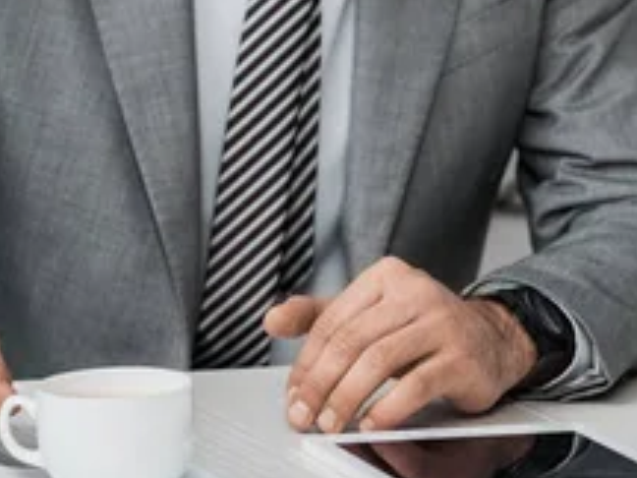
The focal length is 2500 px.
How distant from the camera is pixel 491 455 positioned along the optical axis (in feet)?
4.45

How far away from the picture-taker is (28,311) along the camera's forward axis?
194 cm

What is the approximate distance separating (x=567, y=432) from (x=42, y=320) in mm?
629

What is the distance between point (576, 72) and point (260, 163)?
10.4 inches

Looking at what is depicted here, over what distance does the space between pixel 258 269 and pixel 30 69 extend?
0.23 metres

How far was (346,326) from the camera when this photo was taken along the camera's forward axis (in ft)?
4.83

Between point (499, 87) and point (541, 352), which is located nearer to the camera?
point (541, 352)

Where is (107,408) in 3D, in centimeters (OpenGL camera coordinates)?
(-10, -8, -124)

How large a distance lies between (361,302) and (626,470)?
9.5 inches

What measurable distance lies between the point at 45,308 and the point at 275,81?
9.8 inches

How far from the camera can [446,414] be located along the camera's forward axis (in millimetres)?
1531

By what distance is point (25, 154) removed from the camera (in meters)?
1.89

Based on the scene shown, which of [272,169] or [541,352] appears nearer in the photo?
[541,352]

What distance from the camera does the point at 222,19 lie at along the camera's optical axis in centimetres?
195

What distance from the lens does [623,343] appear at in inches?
63.2

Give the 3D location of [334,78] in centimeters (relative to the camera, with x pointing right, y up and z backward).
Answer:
(1, 13, -196)

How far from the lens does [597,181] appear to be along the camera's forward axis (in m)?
1.91

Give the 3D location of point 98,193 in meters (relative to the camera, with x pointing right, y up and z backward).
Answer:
(-0.16, 0.03, -1.88)

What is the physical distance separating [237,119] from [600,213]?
29cm

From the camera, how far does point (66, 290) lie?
191 centimetres

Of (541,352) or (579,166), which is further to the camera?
(579,166)
